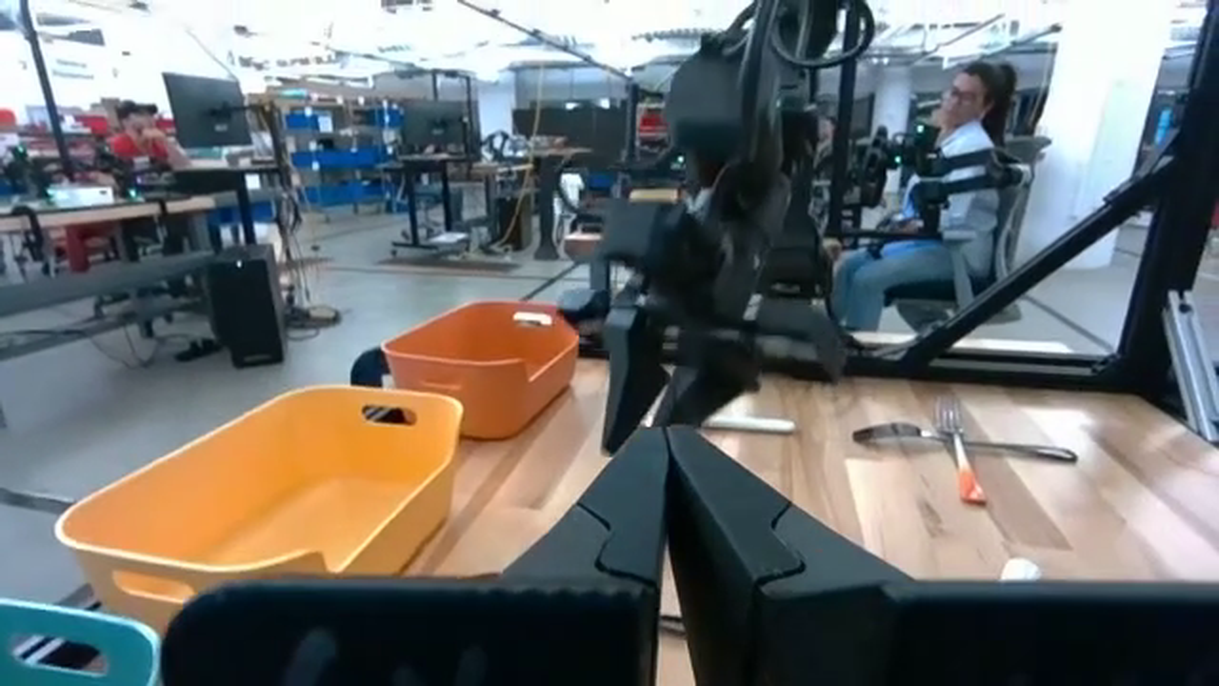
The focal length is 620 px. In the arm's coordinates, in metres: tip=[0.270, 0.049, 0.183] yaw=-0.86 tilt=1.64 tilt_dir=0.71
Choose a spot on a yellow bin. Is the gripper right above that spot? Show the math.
Yellow bin: pixel (269, 500)
Going straight down, the gripper lands: below the picture
Gap right in the picture ≈ -0.255 m
Gap up in the picture ≈ 0.280 m
Picture right, in the arm's axes = (cos(yaw), sin(yaw)) = (cos(-0.86), sin(-0.86)) = (0.652, -0.758)
Picture up, in the arm's axes = (-sin(yaw), cos(yaw)) = (0.758, 0.652)
Move = gap right × picture right + gap up × picture up = -0.255 × (0.652, -0.758) + 0.280 × (0.758, 0.652) = (0.046, 0.376) m
Goal = tip + move = (0.270, 0.049) + (0.046, 0.376) = (0.316, 0.425) m
Distance to move = √(0.046² + 0.376²) = 0.379 m
Lined up (within 0.02 m)? 0.379 ≥ 0.02, so no
